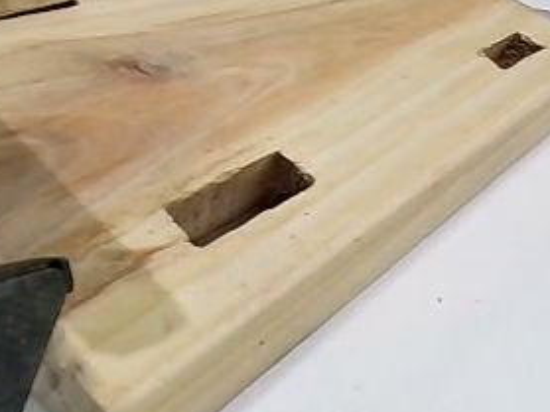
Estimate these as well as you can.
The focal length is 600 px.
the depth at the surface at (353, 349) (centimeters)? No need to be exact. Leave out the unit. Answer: 14
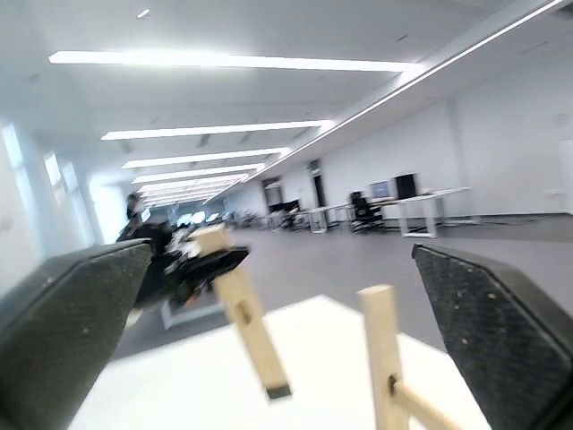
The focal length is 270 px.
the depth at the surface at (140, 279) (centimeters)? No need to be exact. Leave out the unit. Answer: 10
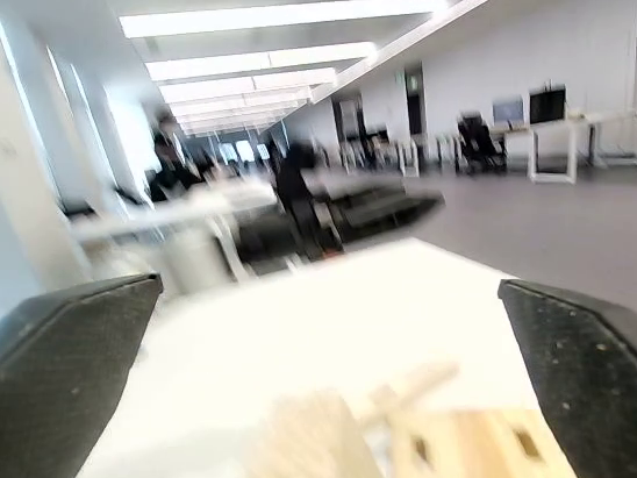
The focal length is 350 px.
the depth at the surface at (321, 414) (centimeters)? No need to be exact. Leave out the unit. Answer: 20
